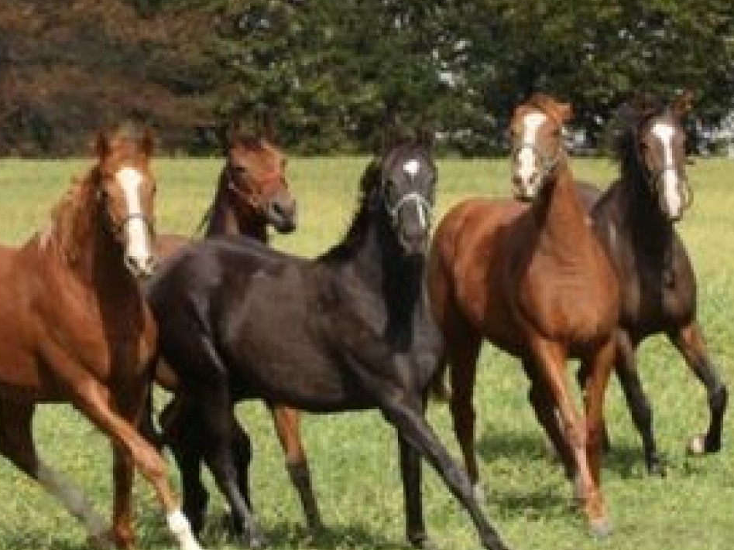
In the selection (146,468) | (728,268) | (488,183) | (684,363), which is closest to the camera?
(146,468)

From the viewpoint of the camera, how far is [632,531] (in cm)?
1932

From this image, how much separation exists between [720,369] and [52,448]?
9.23 m

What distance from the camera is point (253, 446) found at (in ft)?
84.2

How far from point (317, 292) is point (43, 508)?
4.00m

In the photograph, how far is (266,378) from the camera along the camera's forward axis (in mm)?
17953

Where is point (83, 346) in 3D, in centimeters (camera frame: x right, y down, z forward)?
(-132, 33, 1703)

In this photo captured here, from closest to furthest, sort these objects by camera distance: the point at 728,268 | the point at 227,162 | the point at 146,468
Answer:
1. the point at 146,468
2. the point at 227,162
3. the point at 728,268

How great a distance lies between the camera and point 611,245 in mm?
23654

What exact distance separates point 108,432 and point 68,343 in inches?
19.1

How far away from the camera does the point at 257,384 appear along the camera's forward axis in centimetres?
1814

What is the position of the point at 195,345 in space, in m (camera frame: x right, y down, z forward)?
(-0.86, 0.35, 18.39)

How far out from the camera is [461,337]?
76.1 feet

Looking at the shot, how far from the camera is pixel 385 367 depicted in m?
17.3

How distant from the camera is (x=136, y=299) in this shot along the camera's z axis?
1719 cm

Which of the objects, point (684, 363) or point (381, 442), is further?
point (684, 363)

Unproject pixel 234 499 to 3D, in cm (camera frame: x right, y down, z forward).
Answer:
(-68, 114, 1867)

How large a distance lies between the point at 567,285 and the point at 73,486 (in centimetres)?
316

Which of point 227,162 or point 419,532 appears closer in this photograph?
point 419,532

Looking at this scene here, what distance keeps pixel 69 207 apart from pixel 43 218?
44.6m

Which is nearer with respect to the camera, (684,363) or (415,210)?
(415,210)

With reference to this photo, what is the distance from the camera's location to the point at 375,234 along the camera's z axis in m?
17.6

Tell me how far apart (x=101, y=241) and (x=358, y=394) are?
1.47 metres
